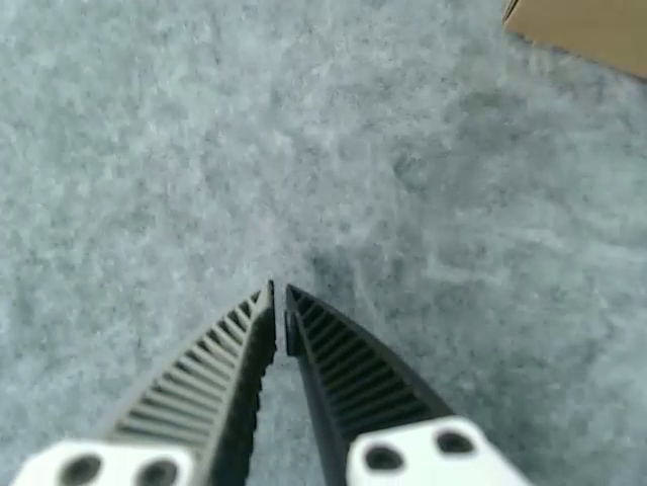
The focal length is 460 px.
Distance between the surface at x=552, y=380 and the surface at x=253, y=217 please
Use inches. 4.3in
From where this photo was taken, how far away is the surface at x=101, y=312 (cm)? 15.2cm
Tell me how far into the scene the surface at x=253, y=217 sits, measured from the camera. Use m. 0.155m
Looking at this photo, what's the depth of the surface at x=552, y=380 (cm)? 14.2cm
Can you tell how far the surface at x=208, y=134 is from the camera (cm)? 16.1cm
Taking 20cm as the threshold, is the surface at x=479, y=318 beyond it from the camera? no
